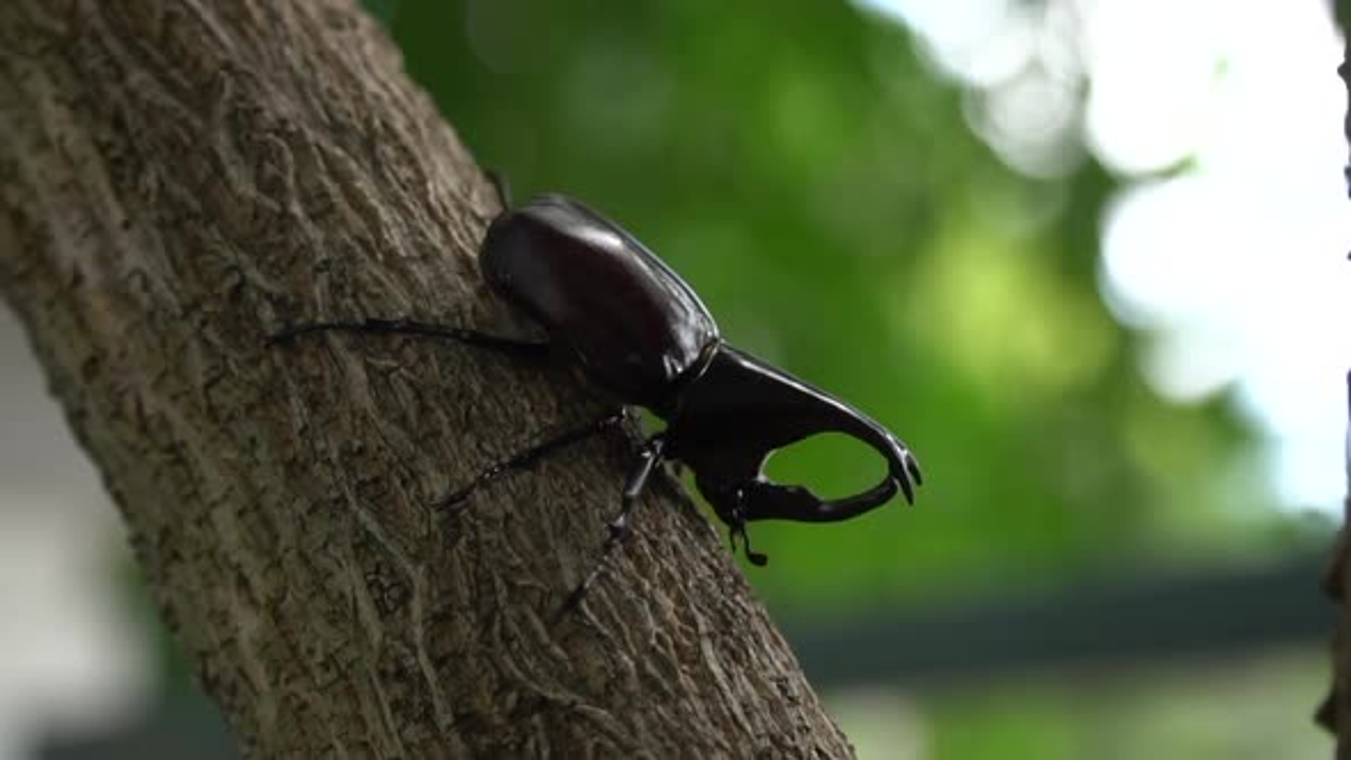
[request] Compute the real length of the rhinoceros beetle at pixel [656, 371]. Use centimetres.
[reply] It's 5.8 centimetres long.
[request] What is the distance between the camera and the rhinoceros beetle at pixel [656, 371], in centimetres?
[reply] 27.9 centimetres, roughly.
